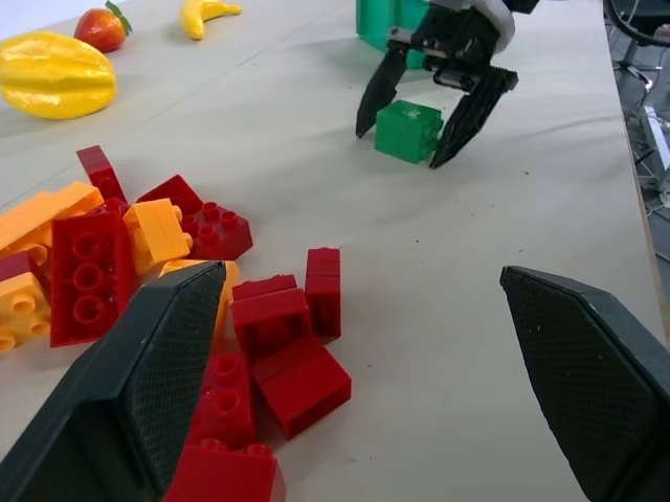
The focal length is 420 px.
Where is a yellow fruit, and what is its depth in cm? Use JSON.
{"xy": [54, 77], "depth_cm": 35.8}
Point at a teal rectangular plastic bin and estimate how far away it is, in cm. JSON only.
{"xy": [378, 16], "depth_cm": 44.6}
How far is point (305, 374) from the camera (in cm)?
15.8
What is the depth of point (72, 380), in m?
0.059
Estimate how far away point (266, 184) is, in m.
0.288
